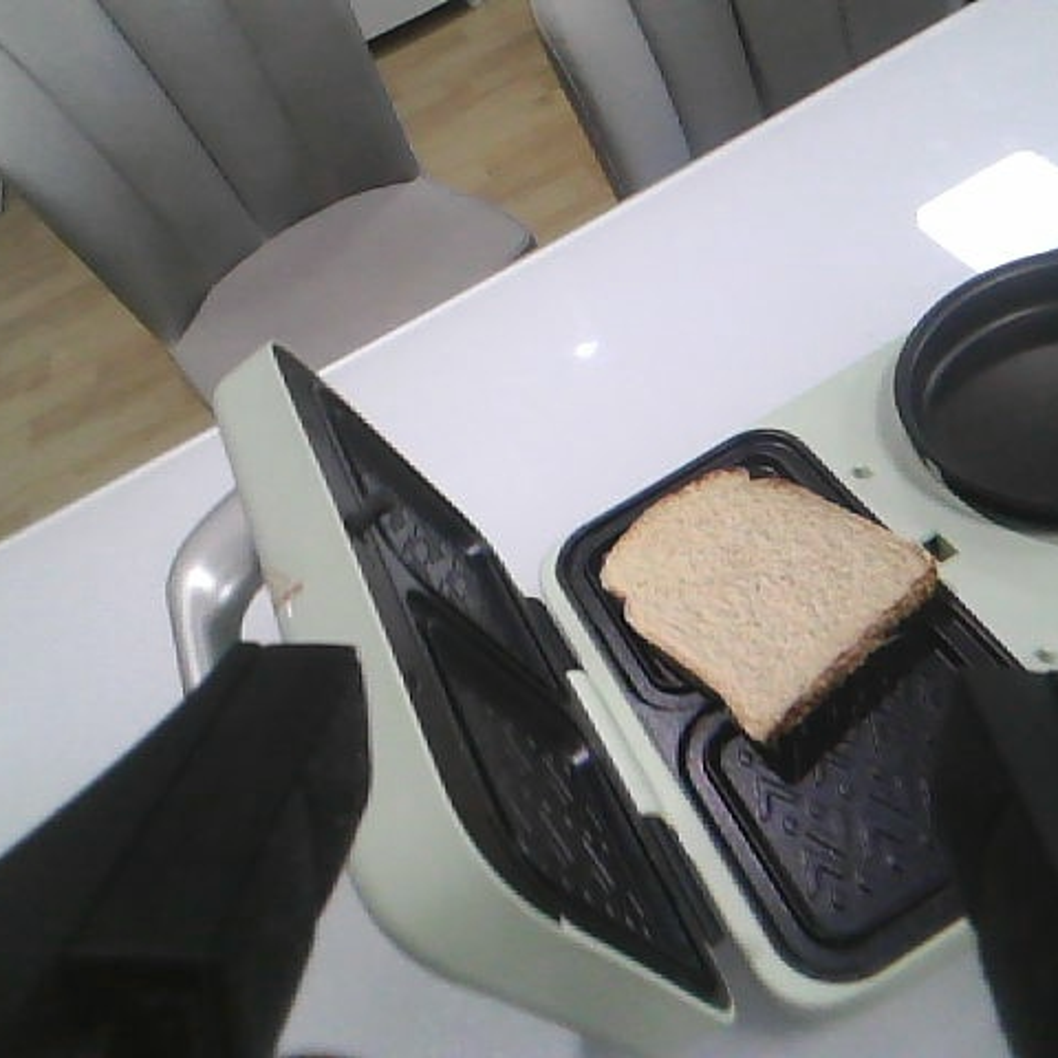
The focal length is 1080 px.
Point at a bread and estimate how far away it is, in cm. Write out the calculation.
Position in the image: (768, 589)
Edges: (677, 663), (836, 504)
Apparent size = sqrt((836 - 677)**2 + (663 - 504)**2) = 225 px
True size ~ 10.1 cm
Distance = focal length * true size / apparent size = 1080 * 10.1 / 225 = 48.5 cm
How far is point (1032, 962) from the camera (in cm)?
8.2
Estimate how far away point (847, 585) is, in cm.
45.0
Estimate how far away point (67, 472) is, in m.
2.249
